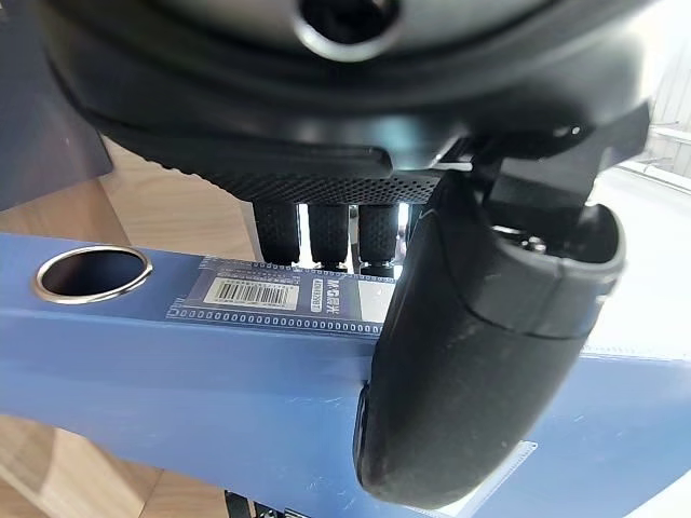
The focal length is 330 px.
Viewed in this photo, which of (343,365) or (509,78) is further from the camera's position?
(343,365)

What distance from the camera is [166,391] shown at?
4.71 inches

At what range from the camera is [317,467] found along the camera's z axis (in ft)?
0.49

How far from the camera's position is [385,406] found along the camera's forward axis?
8.0 cm

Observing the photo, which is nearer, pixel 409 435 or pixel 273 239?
pixel 409 435

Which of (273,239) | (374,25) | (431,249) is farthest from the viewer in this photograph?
(273,239)

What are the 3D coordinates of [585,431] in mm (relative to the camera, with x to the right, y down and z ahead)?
(90, 64, 133)

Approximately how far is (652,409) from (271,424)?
5.75 inches

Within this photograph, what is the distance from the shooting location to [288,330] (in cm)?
10.0

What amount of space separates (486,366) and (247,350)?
73mm

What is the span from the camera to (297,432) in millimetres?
131

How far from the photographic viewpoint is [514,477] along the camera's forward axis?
0.16 m

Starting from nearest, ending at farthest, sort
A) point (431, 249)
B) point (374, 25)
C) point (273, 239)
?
point (374, 25), point (431, 249), point (273, 239)

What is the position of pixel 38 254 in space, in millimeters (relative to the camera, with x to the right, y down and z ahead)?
(-114, -6, 115)

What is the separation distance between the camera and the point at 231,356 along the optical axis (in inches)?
4.15

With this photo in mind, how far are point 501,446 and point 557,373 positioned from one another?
2.4 cm

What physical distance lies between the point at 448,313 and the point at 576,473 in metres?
0.15

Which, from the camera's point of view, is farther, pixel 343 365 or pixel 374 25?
pixel 343 365

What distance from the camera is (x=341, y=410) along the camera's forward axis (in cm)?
11.9

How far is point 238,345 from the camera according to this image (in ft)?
0.34

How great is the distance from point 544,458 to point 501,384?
4.51 inches

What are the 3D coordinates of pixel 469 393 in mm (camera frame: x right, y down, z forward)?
(22, 24, 66)
